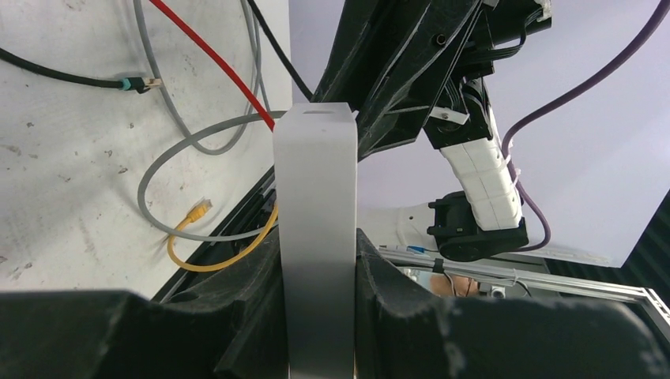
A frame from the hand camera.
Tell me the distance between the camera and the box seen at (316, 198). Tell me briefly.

Maybe 9.4 centimeters.

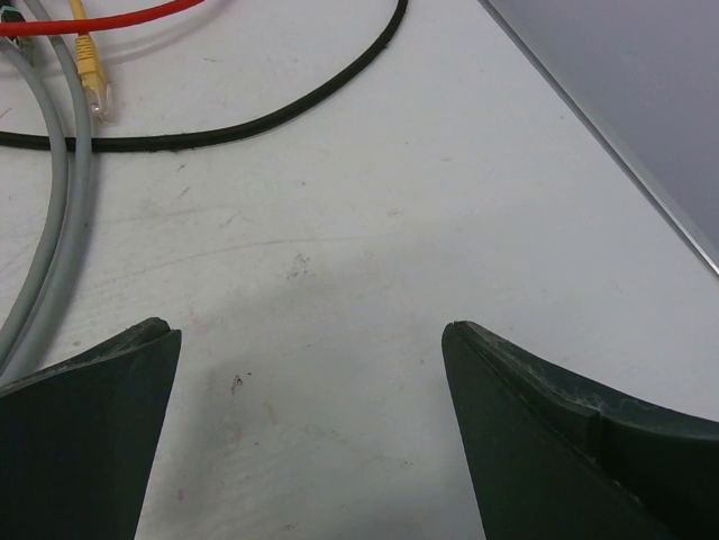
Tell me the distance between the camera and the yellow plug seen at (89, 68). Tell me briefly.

Maybe 22.3 centimeters.

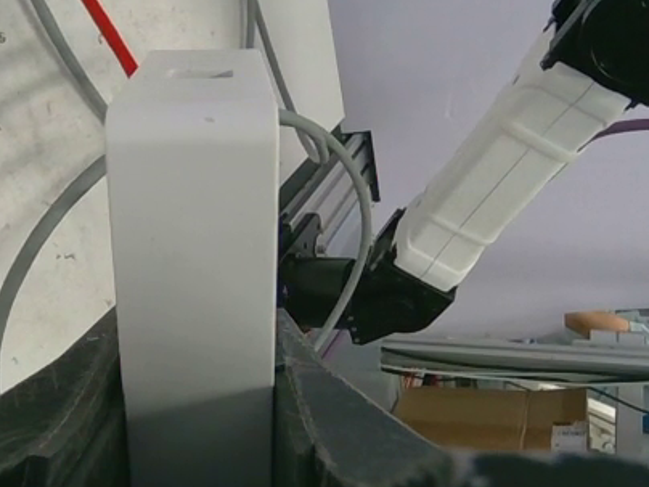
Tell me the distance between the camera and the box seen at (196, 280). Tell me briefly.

Maybe 9.3 centimeters.

